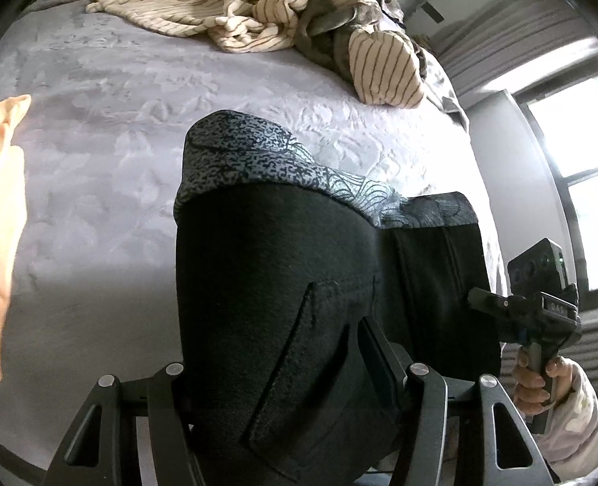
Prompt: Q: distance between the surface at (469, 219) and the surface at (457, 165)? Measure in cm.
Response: 51.9 centimetres.

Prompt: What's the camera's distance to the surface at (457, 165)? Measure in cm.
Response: 57.3 centimetres.

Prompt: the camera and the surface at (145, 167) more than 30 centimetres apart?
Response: No.

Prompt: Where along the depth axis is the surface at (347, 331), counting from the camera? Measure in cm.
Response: 9.6 centimetres.

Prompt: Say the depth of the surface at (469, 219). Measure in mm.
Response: 191 millimetres.

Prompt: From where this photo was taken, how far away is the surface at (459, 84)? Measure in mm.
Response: 1045 millimetres.

